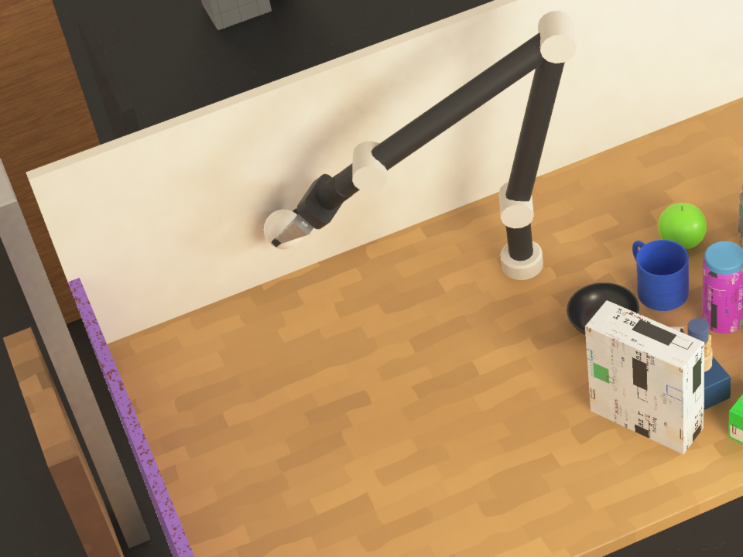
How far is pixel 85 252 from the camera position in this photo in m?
2.756

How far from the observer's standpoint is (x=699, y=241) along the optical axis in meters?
2.846

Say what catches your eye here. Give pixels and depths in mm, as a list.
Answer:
- cylinder (698, 329): 2569 mm
- mug (662, 274): 2838 mm

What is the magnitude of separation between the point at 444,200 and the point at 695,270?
458mm

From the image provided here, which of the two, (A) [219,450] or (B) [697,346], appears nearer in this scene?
(B) [697,346]

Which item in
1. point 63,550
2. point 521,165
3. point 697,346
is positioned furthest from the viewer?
point 63,550

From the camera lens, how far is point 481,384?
2.731 metres

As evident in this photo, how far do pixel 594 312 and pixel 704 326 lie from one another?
268mm

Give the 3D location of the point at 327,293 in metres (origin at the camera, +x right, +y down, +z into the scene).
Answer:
(-0.075, 0.026, 2.918)

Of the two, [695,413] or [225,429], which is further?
[225,429]

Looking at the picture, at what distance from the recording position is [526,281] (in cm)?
287.5

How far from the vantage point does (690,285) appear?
2817 millimetres

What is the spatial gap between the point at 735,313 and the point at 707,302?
4.9cm

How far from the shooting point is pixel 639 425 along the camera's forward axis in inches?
102.51

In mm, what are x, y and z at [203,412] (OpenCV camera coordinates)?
(-274, 219, 2770)

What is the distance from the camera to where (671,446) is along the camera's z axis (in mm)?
2587

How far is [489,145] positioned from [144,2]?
7.771 feet

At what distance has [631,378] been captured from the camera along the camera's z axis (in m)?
2.535
